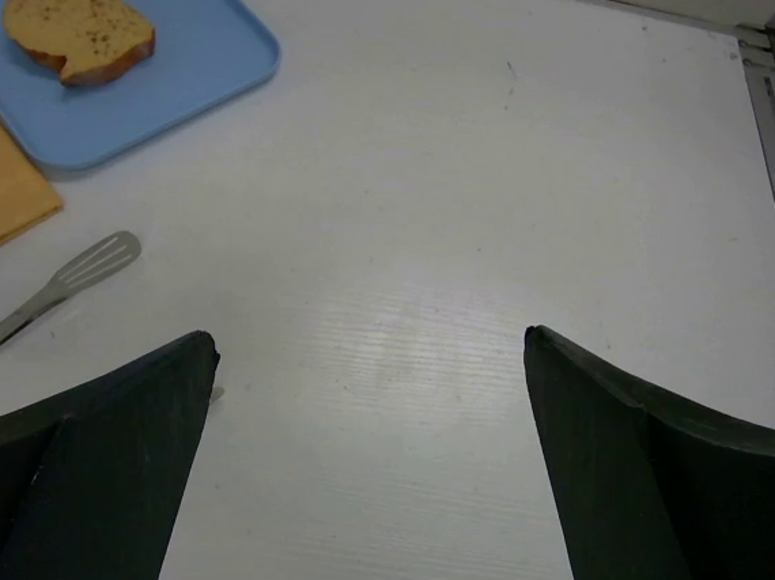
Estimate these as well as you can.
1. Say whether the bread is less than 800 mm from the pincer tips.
yes
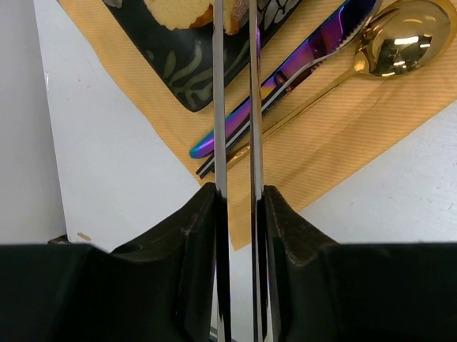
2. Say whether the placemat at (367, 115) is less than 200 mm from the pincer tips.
yes
